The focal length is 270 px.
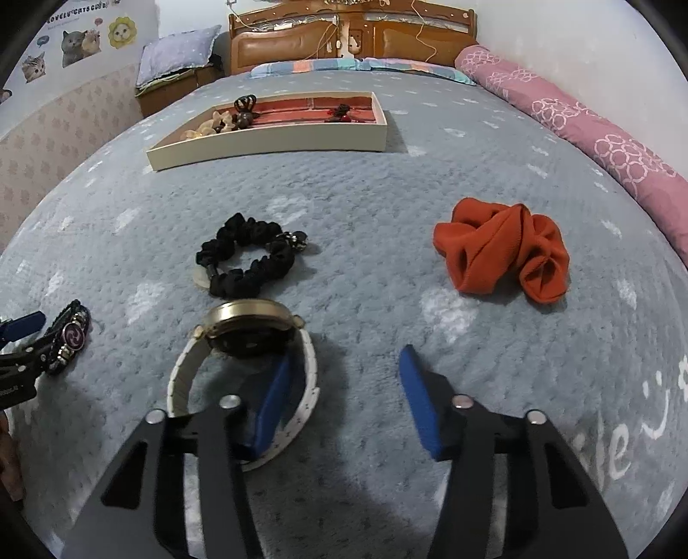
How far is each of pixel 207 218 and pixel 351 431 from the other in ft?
0.651

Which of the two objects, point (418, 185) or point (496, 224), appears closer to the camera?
point (496, 224)

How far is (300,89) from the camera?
0.647m

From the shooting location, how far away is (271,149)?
0.921 feet

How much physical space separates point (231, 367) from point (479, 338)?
0.418ft

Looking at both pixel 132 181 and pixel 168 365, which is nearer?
pixel 168 365

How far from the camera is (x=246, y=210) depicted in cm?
20.8

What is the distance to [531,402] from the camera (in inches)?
3.85

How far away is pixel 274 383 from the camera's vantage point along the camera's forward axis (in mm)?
85

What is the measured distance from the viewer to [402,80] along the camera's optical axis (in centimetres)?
86.1

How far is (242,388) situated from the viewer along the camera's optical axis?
3.18 inches

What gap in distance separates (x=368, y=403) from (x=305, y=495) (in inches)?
1.96

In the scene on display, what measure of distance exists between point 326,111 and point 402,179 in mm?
282

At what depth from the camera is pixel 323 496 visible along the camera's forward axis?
80 millimetres

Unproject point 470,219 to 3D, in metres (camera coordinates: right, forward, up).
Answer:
(0.082, 0.158, 0.041)

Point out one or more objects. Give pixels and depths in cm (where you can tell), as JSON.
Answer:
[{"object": "black scrunchie", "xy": [244, 262]}, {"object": "cream tray", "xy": [266, 137], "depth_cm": 26.9}, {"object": "wooden headboard", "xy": [352, 39]}, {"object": "pillow", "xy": [180, 64]}, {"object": "white strap", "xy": [244, 361], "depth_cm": 11.9}, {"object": "pink patterned bolster", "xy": [602, 142]}]

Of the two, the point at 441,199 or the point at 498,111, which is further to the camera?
the point at 498,111

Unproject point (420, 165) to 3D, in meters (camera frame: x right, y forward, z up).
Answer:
(0.081, 0.260, 0.126)
